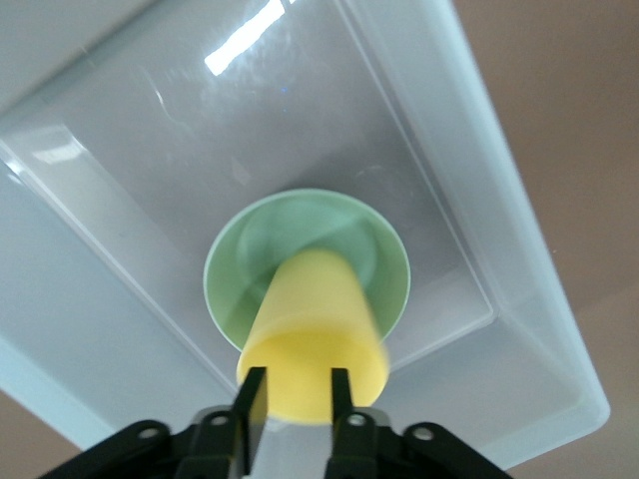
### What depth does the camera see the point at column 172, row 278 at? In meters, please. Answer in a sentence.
Looking through the camera, the point at column 172, row 278 is about 0.269 m away.

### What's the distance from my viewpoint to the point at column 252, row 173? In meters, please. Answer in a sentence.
The distance from the camera to the point at column 252, row 173 is 0.238 m.

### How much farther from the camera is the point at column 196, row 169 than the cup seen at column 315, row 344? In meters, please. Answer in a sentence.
The offset in depth of the point at column 196, row 169 relative to the cup seen at column 315, row 344 is 0.068 m.

